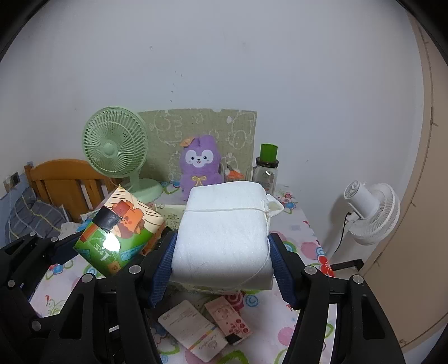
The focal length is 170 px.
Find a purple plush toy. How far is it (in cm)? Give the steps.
Location: (199, 161)
Endpoints: (181, 171), (219, 161)
Apparent size = √((219 − 181)² + (171 − 161)²) = 39 px
True size ≈ 12.9 cm
Depth = focal length × true size ÷ apparent size = 170 × 12.9 ÷ 39 = 56.2 cm
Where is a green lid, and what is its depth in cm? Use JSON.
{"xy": [268, 151], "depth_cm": 49.0}
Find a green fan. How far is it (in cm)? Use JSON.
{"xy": [114, 134], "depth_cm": 36.8}
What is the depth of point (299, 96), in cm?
50.9
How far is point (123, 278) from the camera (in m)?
0.06
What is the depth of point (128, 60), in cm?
43.2
